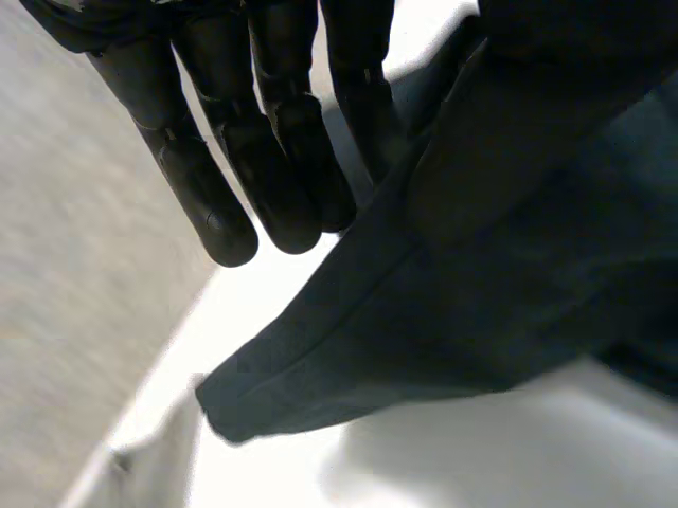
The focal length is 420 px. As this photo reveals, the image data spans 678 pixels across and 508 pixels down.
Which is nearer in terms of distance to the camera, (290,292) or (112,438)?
(290,292)

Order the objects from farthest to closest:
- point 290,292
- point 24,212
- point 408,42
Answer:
point 408,42, point 24,212, point 290,292

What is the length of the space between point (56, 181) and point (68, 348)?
0.20 metres

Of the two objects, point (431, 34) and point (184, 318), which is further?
point (184, 318)

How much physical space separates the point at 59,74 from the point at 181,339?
0.35 metres

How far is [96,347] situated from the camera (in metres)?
0.51

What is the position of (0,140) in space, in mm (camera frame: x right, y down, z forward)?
(-380, -132, 461)

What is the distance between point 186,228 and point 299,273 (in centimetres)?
26.9

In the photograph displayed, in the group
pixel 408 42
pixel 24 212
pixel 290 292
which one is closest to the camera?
pixel 290 292

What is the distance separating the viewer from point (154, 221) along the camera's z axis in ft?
1.80

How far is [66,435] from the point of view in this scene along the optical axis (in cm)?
49.6

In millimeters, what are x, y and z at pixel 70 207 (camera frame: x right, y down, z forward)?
(-325, -60, 497)

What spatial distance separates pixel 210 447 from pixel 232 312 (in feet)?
0.54

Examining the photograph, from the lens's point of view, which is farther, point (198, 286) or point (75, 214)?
point (198, 286)

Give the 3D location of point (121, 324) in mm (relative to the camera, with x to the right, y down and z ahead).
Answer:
(-279, 86, 528)

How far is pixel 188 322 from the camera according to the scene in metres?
0.55

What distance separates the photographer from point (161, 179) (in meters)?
0.55

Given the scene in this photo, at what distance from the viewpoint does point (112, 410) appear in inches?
20.56

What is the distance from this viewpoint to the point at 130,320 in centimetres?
53.4

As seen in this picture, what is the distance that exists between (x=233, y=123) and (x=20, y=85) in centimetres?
49.6

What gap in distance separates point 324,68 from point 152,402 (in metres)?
0.56

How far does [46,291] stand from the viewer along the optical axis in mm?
484

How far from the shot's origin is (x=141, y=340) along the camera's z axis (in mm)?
540
